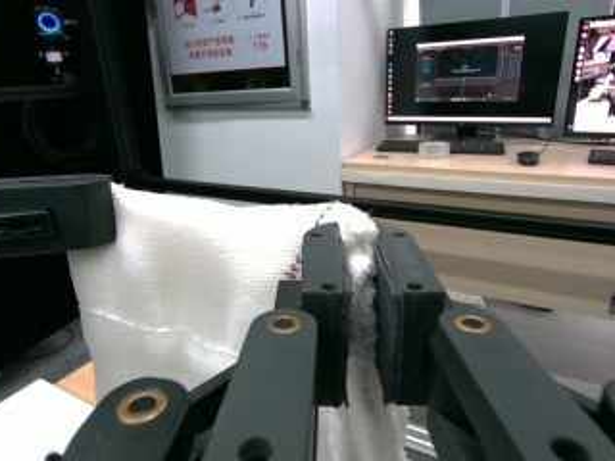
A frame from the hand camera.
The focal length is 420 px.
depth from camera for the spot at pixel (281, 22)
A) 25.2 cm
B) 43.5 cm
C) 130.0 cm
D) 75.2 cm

C

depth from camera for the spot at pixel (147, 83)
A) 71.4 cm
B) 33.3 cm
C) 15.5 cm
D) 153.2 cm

D

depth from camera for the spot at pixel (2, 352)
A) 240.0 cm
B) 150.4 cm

B

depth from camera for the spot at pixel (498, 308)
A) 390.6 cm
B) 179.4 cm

B

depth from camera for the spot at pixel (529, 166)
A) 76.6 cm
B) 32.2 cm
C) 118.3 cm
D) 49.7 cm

C

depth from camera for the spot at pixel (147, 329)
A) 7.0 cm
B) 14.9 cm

B

